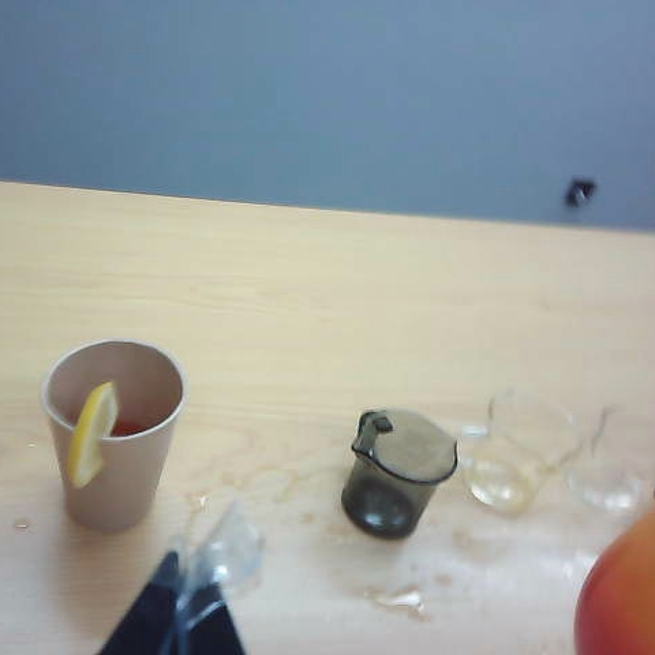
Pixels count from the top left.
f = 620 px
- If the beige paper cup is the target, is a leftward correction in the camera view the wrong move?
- No
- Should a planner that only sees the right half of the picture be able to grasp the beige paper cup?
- No
